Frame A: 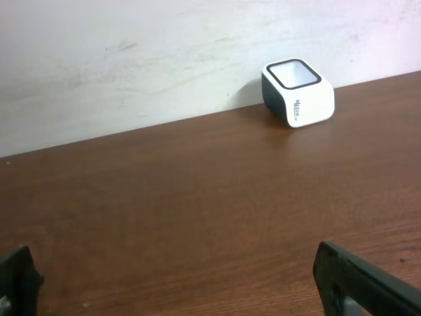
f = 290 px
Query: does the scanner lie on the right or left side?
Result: right
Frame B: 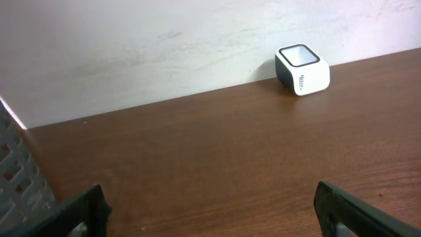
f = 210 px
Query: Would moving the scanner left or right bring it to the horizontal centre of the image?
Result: left
